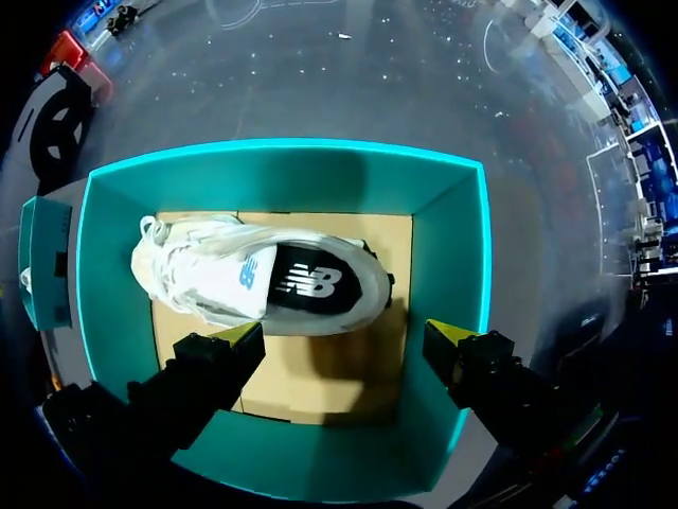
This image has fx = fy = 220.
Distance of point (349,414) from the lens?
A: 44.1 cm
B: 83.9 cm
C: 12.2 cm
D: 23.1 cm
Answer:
D
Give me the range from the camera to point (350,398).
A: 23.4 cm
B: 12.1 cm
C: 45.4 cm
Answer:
A
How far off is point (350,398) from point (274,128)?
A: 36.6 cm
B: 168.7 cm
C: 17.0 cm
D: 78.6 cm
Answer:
A
